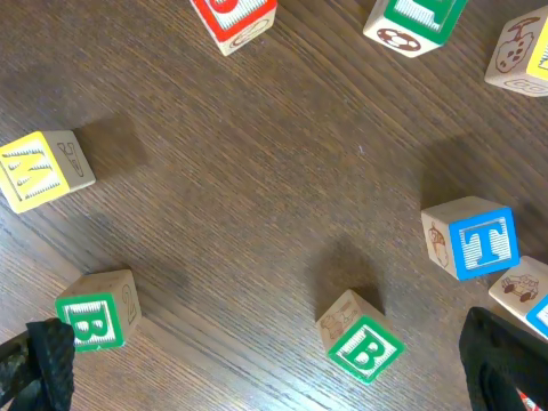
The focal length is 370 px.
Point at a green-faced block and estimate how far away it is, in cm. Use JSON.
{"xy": [363, 347], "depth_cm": 18.7}
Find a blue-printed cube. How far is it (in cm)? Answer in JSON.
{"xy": [469, 223], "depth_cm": 17.4}
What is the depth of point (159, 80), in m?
0.191
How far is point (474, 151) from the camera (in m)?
0.198
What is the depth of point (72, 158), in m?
0.183
